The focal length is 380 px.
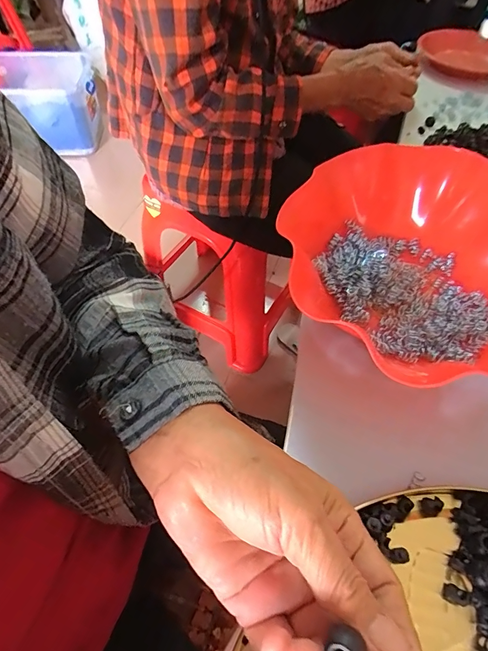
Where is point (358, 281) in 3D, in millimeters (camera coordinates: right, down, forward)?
(98, -36, 322)

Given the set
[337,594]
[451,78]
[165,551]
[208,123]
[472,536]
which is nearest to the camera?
[337,594]

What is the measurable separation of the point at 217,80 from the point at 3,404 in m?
0.544

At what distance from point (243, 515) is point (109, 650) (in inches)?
12.17

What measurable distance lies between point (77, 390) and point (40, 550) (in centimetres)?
10.4

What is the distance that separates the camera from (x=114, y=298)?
27.0cm

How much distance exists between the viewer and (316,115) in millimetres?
863

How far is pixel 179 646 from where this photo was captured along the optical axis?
0.357 m

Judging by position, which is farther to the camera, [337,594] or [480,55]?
[480,55]

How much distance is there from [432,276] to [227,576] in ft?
0.958

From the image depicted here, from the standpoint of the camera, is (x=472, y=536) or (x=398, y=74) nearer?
(x=472, y=536)

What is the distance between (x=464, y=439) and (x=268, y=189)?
0.536 m

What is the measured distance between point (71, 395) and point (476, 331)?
0.302 meters

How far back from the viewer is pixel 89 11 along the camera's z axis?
1635 mm

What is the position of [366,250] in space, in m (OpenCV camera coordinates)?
(0.108, -0.066, 0.334)

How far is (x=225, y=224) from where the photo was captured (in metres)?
0.713

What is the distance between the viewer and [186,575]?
16.68 inches

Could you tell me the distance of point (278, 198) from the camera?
28.80 inches

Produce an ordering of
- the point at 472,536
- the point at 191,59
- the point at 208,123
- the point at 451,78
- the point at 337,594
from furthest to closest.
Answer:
the point at 451,78
the point at 208,123
the point at 191,59
the point at 472,536
the point at 337,594

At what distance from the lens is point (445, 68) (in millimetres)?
746

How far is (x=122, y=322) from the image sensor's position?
256mm

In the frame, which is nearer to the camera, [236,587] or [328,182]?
[236,587]

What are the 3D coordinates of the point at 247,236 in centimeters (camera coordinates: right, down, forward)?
(0.8, -16.7, 72.4)
